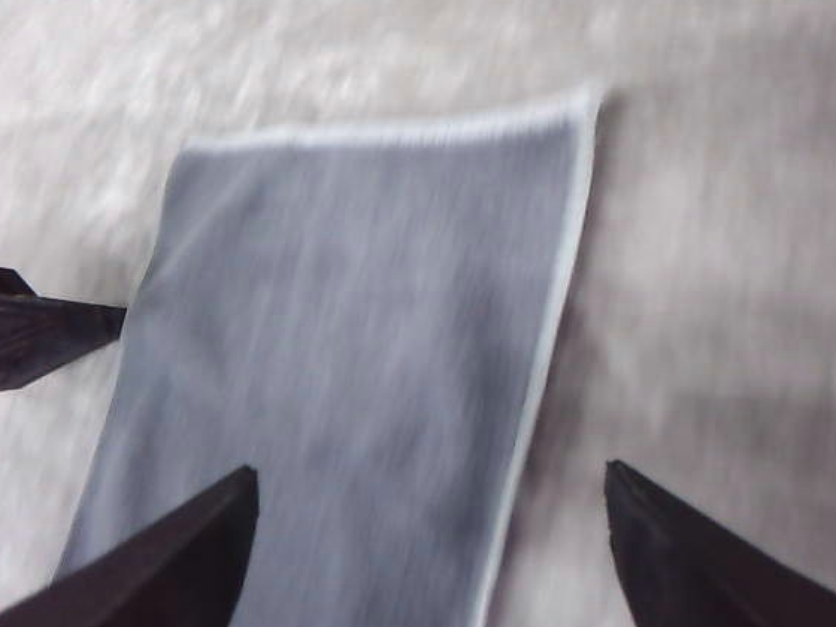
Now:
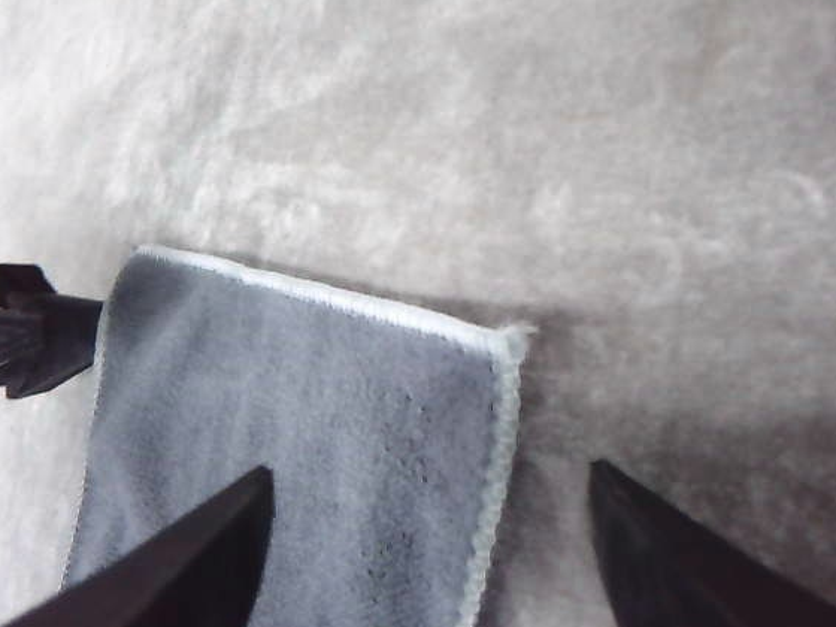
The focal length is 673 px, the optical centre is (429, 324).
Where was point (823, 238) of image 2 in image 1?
[817, 1]
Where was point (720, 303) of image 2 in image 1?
[746, 58]
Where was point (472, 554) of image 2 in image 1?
[545, 286]
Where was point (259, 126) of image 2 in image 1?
[309, 22]
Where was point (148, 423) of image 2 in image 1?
[194, 288]
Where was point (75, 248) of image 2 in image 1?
[88, 167]
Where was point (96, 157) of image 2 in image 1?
[112, 84]
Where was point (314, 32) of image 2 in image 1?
out of view
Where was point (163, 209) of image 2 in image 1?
[199, 112]
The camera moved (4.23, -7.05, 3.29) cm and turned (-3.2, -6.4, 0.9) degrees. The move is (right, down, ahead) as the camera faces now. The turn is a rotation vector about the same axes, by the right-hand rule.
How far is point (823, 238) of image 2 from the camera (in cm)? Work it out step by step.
In image 1: (817, 1)
Lens distortion: small
Without the rotation = (817, 1) rotated by (3.2, 6.4, -0.9) degrees = (933, -81)
Disparity in y = -81 - 238 = -319 px
Pixels from centre = -81 - 324 = -405 px
Depth = (focal length * move down - pixels from centre * move ahead) / disparity = (673 * (-7.05) - (-405) * 3.29) / (-319) = (-4744.65 - (-1332.45)) / (-319) = -3412.2 / (-319) = 10.7 cm
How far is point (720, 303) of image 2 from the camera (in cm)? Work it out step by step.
In image 1: (746, 58)
Lens distortion: small
Without the rotation = (746, 58) rotated by (3.2, 6.4, -0.9) degrees = (848, -11)
Disparity in y = -11 - 303 = -314 px
Pixels from centre = -11 - 324 = -335 px
Depth = (focal length * move down - pixels from centre * move ahead) / disparity = (673 * (-7.05) - (-335) * 3.29) / (-314) = (-4744.65 - (-1102.15)) / (-314) = -3642.5 / (-314) = 11.6 cm
